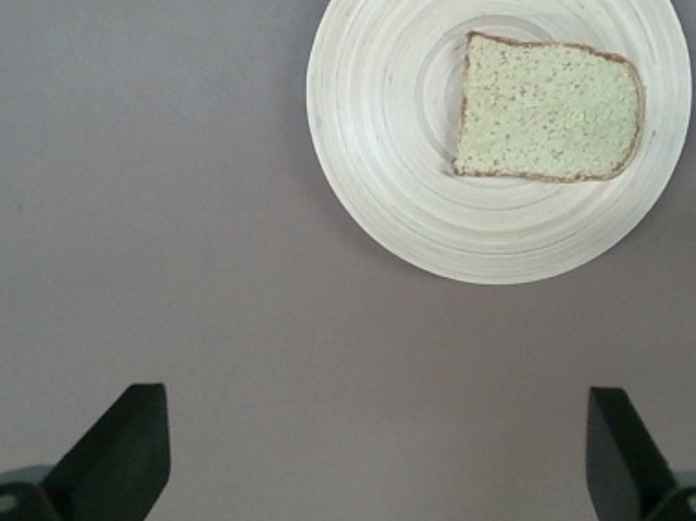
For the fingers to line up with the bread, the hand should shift 11.4 centimeters right.
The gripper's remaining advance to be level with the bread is 41.0 centimeters.
